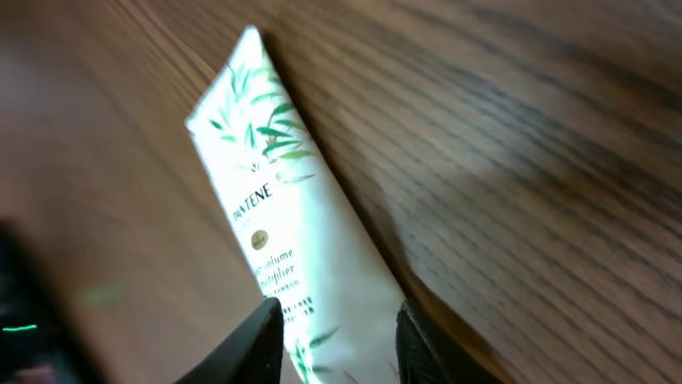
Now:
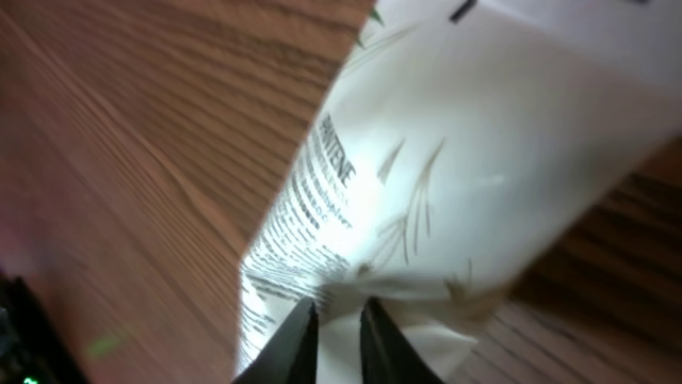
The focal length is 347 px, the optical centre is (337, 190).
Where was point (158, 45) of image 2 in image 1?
[307, 33]
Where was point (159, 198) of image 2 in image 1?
hidden
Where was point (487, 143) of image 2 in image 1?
out of view
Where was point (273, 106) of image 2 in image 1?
[443, 127]
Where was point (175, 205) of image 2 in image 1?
hidden
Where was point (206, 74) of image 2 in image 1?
[365, 77]
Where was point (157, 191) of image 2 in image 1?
hidden
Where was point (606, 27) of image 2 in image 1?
out of view
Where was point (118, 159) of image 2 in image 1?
hidden
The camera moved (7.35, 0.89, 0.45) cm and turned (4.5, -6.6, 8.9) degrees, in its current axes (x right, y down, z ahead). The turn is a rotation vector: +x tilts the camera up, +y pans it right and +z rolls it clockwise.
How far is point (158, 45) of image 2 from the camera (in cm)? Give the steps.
Match in image 1: (307, 33)
Lens distortion: small
Corrected for the turn = (307, 33) rotated by (-4.5, 6.6, -8.9) degrees = (326, 69)
Shift in x = 326 - 158 = 168 px
Pixels from centre = 326 - 337 = -11 px
Depth = (focal length × move right - pixels from centre × move ahead) / shift = (347 × 7.35 - (-11) × 0.45) / 168 = (2550.45 - (-4.95)) / 168 = 2555.4 / 168 = 15.2 cm
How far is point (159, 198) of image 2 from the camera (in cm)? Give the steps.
Match in image 1: hidden, so can't triangulate
Estimated depth ≈ 18.3 cm
